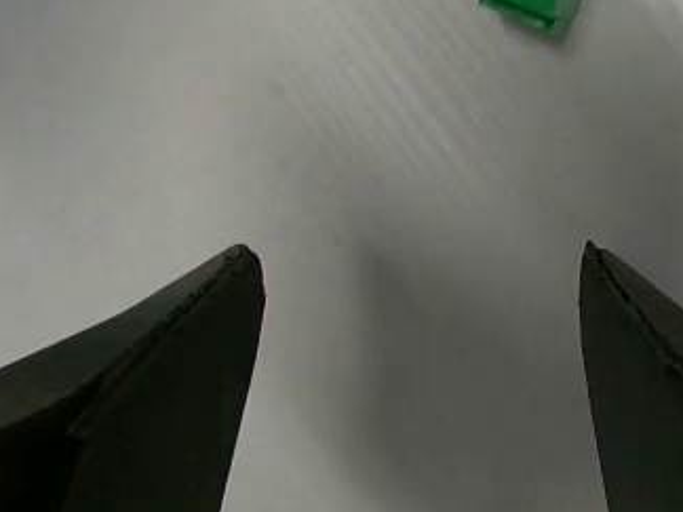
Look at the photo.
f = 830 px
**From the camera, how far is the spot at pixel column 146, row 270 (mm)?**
That's 234 mm.

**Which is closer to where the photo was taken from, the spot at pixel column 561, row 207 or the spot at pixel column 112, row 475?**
The nearer one is the spot at pixel column 112, row 475.

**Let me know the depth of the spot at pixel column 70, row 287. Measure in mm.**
It's roughly 246 mm from the lens.

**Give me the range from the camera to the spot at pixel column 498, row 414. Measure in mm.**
Estimated at 204 mm.

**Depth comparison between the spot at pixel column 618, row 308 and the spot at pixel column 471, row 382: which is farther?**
It would be the spot at pixel column 471, row 382.

